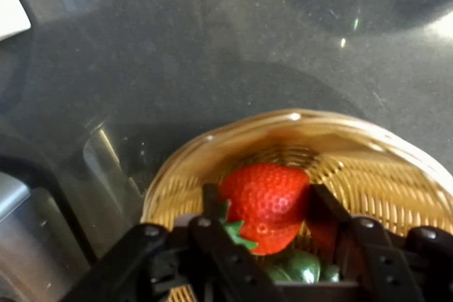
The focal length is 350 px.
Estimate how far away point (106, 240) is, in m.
0.260
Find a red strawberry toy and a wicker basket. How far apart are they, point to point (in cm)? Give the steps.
Red strawberry toy: pixel (267, 204), depth ≈ 15.7 cm
Wicker basket: pixel (302, 115), depth ≈ 14.0 cm
Gap in the image plane ≈ 3.9 cm
Depth gap = 15.7 − 14.0 = 1.7 cm
Straight-line distance = √(gap in the image plane² + depth gap²) = √(3.9² + 1.7²) = 4.3 cm
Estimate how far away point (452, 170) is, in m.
0.188
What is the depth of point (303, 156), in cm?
18.7
